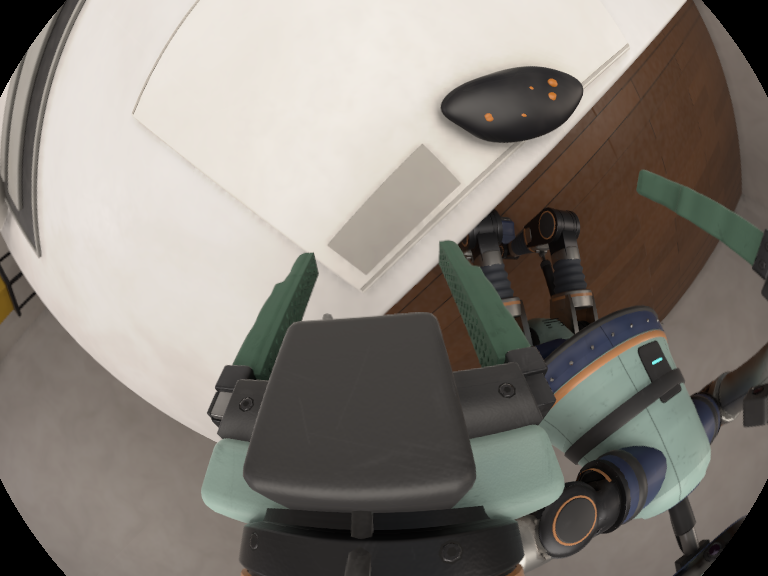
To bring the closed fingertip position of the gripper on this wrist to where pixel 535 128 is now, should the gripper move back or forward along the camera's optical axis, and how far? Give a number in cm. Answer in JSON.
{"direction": "forward", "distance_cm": 4.4}

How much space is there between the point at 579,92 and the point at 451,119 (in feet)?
0.583

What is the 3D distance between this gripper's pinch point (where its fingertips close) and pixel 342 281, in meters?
0.207

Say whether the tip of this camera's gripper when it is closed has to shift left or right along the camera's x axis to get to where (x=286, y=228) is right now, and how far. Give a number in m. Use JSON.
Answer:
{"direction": "left", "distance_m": 0.120}

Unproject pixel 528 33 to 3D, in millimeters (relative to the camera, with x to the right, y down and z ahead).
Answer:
(176, -310, 167)

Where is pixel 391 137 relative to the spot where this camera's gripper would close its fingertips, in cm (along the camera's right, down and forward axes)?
(1.3, -14.7, 8.6)

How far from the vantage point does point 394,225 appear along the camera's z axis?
30.8 cm

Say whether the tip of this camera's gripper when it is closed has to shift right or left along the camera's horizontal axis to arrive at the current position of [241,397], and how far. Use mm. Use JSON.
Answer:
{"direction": "left", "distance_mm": 35}

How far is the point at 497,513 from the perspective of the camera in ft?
0.104

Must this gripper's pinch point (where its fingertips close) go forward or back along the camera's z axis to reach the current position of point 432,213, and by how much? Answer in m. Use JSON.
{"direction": "forward", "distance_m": 0.136}

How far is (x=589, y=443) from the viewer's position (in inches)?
9.78

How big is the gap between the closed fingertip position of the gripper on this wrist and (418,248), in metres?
0.185

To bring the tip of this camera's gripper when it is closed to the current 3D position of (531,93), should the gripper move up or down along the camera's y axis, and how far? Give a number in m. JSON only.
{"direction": "up", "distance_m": 0.190}

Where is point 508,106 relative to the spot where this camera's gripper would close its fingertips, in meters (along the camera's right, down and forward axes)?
(0.135, -0.170, 0.034)

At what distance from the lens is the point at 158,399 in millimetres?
602

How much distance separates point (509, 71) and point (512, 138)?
83 millimetres

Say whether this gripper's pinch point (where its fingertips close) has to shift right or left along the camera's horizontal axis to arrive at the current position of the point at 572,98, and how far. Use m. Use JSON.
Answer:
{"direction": "right", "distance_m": 0.224}

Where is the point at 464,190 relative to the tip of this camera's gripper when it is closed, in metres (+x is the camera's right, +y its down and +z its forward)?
(0.102, -0.098, 0.119)

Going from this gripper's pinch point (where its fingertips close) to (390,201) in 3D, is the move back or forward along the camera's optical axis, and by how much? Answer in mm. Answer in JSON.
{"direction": "forward", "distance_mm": 125}

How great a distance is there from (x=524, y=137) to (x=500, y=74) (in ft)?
0.253
